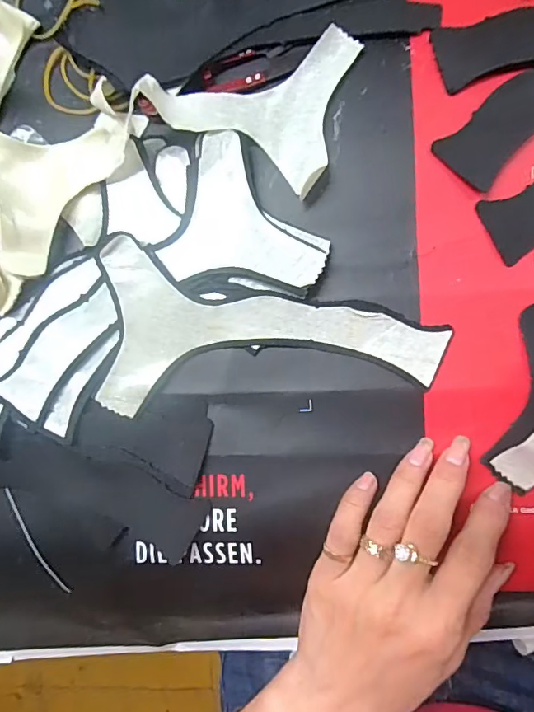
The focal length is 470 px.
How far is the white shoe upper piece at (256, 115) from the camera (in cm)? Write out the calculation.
Edge pixels: (141, 78), (320, 177)
True size: about 10.5 cm
Size in pixels = sqrt((320 - 141)^2 + (177 - 78)^2) = 205 px
Distance = focal length * true size / size in pixels = 470 * 10.5 / 205 = 24.1 cm
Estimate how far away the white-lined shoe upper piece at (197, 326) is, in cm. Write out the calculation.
Edge pixels: (100, 258), (441, 359)
True size: about 18.8 cm
Size in pixels = sqrt((441 - 100)^2 + (359 - 258)^2) = 356 px
Distance = focal length * true size / size in pixels = 470 * 18.8 / 356 = 24.8 cm
